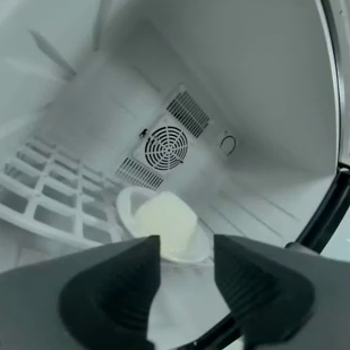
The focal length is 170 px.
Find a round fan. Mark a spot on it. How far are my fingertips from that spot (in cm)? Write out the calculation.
Where the fingertips would meet: pixel (204, 230), depth ≈ 11.0 cm
Round fan: pixel (168, 144), depth ≈ 28.6 cm
Ahead = object depth - fingertip depth = 28.6 - 11.0 = 17.6 cm
Right of the fingertips ≈ -4.9 cm
Down from the fingertips ≈ -6.6 cm
Distance = sqrt(ahead^2 + right^2 + down^2) = sqrt(17.6^2 + (-4.9)^2 + (-6.6)^2) = 19.4 cm
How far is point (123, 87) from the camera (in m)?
0.228
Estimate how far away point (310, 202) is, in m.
0.258
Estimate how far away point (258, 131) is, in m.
0.317
